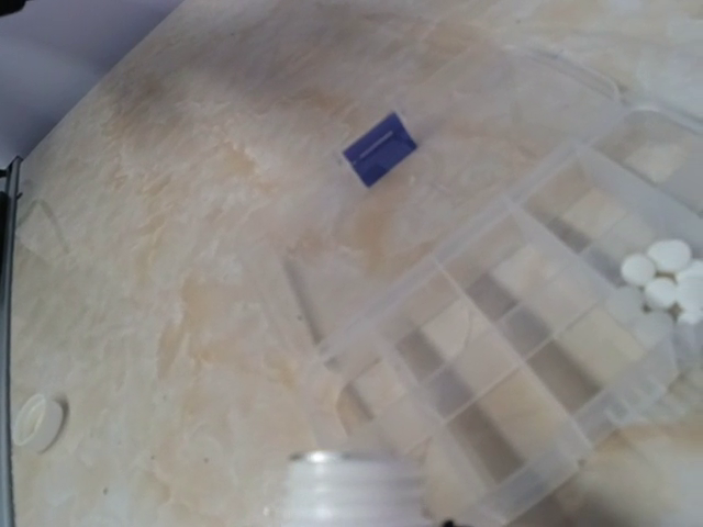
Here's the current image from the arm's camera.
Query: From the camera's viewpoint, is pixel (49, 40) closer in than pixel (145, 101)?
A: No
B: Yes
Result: A: No
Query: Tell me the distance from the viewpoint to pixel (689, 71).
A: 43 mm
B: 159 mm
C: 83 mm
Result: B: 159 mm
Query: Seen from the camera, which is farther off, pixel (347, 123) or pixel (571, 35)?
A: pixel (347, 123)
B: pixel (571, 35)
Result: A: pixel (347, 123)
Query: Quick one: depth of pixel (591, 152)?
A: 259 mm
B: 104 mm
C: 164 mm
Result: C: 164 mm
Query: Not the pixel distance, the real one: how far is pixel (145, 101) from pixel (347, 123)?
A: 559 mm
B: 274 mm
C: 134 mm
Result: B: 274 mm
